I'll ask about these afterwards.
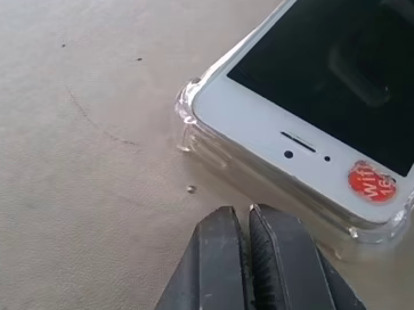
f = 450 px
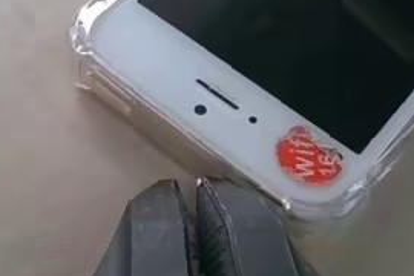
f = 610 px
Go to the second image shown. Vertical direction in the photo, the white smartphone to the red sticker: down.
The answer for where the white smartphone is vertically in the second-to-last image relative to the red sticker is up.
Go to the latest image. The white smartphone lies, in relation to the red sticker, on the left side of it in the image.
